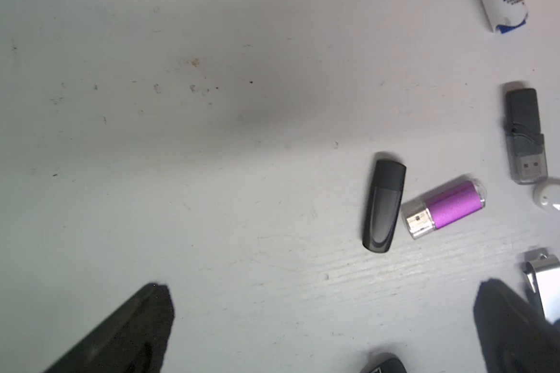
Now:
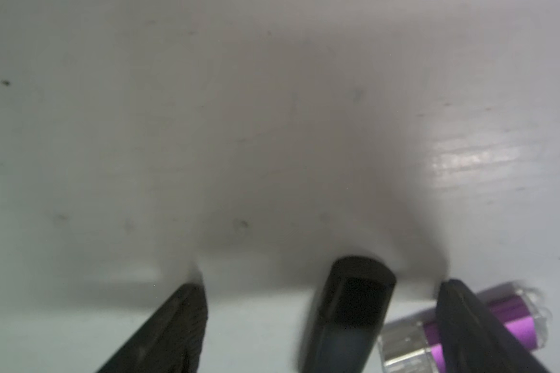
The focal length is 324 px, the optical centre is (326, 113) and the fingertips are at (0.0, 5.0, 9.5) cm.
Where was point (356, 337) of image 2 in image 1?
[391, 195]
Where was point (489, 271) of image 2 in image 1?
[452, 168]
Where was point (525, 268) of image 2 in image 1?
[469, 166]
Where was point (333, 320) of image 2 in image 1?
[379, 185]
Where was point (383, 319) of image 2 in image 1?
[403, 187]
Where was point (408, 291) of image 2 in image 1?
[413, 178]
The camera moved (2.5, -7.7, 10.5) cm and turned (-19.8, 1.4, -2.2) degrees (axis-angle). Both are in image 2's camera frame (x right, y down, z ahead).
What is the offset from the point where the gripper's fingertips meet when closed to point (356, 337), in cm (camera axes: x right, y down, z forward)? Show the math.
Same point in image 1: (391, 195)
Lens distortion: small
Corrected for the turn = (391, 195) rotated by (19.8, -1.4, 2.2) degrees = (380, 83)
Parallax in y = 83 - 337 = -254 px
Pixels from centre = 83 - 113 = -30 px
Depth = (focal length · move down - pixels from centre · move ahead) / parallax = (324 · (-7.7) - (-30) · 10.5) / (-254) = (-2494.8 - (-315)) / (-254) = -2179.8 / (-254) = 8.6 cm
Right of the camera ≈ 0.8 cm
Down from the camera ≈ 5.6 cm
Offset = (right, down, depth) - fingertips = (0.8, 5.6, 8.6) - (0.0, 5.0, 9.5) = (0.8, 0.6, -0.9) cm
If I closed now, would that point be between the fingertips? yes
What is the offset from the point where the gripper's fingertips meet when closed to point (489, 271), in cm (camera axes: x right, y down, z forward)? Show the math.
Same point in image 1: (452, 168)
Lens distortion: small
Corrected for the turn = (452, 168) rotated by (19.8, -1.4, 2.2) degrees = (443, 60)
Parallax in y = 60 - 271 = -211 px
Pixels from centre = 60 - 113 = -53 px
Depth = (focal length · move down - pixels from centre · move ahead) / parallax = (324 · (-7.7) - (-53) · 10.5) / (-211) = (-2494.8 - (-556.5)) / (-211) = -1938.3 / (-211) = 9.2 cm
Right of the camera ≈ 4.6 cm
Down from the camera ≈ 4.2 cm
Offset = (right, down, depth) - fingertips = (4.6, 4.2, 9.2) - (0.0, 5.0, 9.5) = (4.6, -0.8, -0.3) cm
If I closed now, would that point be between the fingertips? maybe
